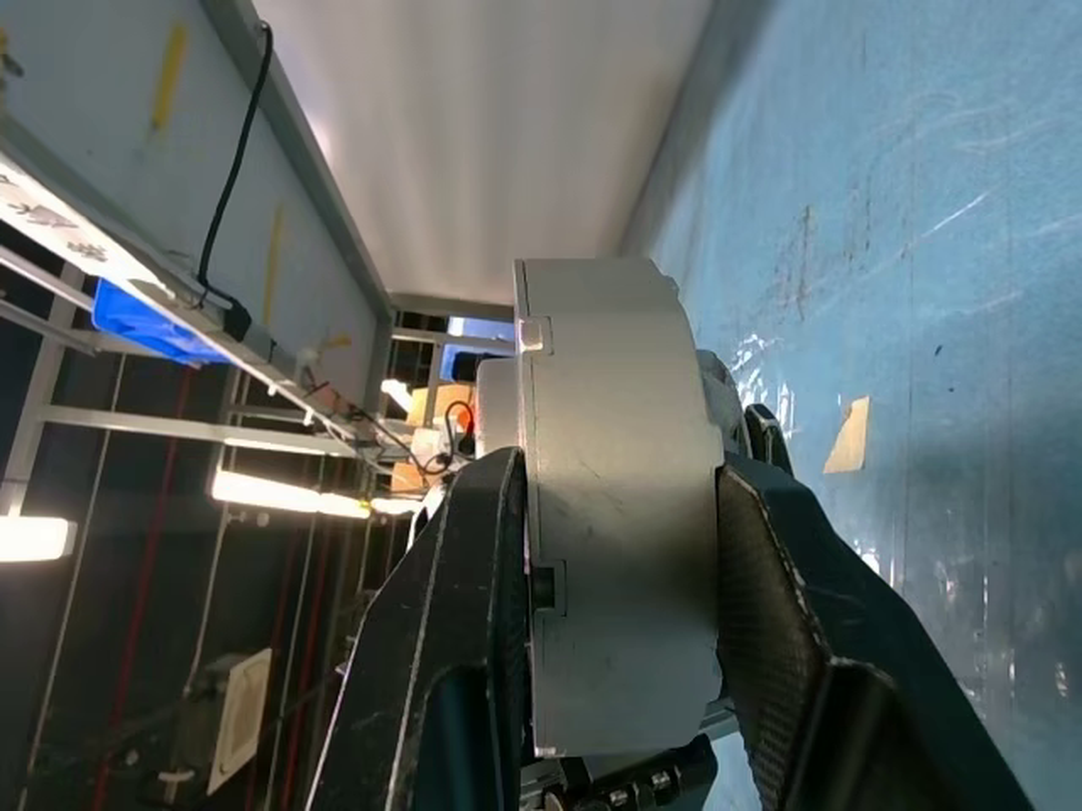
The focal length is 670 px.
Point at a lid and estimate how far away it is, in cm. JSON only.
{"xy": [584, 509], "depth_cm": 8.6}
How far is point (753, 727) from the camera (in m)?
0.07
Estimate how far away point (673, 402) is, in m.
0.09
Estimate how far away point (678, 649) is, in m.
0.09
